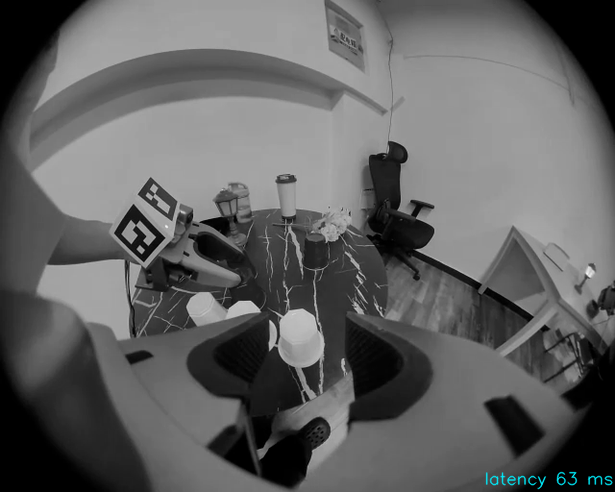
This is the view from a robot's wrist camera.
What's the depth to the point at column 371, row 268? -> 36.1 cm
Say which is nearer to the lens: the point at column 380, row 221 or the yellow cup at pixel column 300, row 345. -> the yellow cup at pixel column 300, row 345
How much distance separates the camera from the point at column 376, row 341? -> 6.1 cm
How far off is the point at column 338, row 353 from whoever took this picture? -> 19.8 cm
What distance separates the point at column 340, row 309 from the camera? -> 26.7 cm
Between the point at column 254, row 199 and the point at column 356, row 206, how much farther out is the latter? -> 54.1 cm
